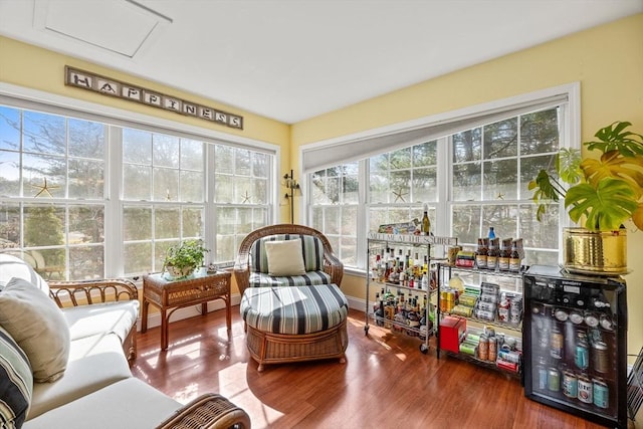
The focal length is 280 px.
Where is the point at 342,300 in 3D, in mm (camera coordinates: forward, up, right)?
(2324, -708, 169)

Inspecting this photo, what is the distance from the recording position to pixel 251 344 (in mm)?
2252

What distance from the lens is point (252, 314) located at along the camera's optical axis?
2141 mm

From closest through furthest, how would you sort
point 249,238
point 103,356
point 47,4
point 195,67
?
point 103,356, point 47,4, point 195,67, point 249,238

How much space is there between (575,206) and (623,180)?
0.29 m

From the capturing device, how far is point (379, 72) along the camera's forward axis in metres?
2.62

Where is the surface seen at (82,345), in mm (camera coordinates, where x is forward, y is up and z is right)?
(1526, -703, -1284)

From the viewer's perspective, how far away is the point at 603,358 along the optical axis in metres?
1.66

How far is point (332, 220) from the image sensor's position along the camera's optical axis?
3764 mm

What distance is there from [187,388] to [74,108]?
2424 mm

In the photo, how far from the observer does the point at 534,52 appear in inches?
87.4

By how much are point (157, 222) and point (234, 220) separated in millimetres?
893

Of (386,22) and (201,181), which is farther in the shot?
(201,181)

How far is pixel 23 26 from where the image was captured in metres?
1.97

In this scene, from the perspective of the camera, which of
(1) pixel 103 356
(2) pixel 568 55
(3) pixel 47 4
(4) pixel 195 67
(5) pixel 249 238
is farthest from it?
(5) pixel 249 238

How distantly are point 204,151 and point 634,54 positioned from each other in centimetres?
377

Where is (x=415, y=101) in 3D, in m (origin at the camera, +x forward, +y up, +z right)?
(2.87, 1.14, 0.95)

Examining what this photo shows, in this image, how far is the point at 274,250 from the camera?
2.93 meters

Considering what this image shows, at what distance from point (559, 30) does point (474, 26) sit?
0.64m

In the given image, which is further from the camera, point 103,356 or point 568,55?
point 568,55

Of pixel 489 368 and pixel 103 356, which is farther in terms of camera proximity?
pixel 489 368

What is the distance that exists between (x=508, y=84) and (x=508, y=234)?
49.4 inches

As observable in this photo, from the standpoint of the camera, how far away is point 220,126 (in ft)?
11.0
